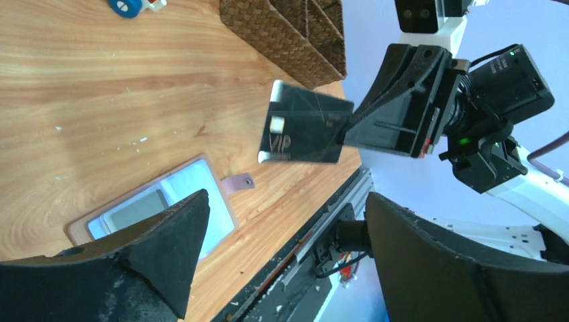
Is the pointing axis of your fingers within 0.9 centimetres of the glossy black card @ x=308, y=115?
nope
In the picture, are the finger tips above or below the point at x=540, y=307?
above
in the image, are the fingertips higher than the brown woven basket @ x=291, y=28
nope
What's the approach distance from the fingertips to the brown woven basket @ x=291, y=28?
around 32.8 centimetres
